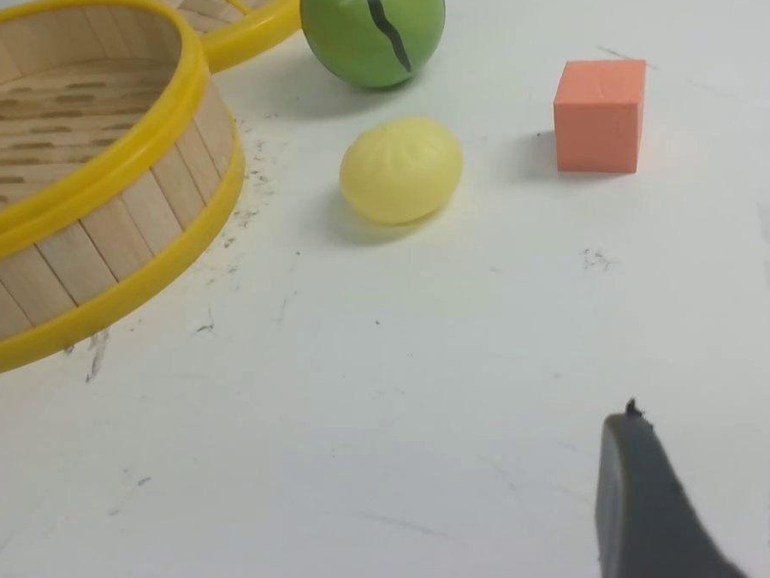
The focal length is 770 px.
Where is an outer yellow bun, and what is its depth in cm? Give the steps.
Position in the image: (402, 159)
Endpoints: (344, 196), (459, 144)
Size in the image = √((459 - 344)² + (196 - 144)²) = 126 px
Physical size ≈ 5.2 cm
Depth = focal length × physical size / size in the image = 770 × 5.2 / 126 = 31.8 cm
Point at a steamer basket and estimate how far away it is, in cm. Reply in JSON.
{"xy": [44, 161], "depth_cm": 38.1}
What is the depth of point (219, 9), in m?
0.47
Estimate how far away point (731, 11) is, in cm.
39.2
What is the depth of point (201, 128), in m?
0.34
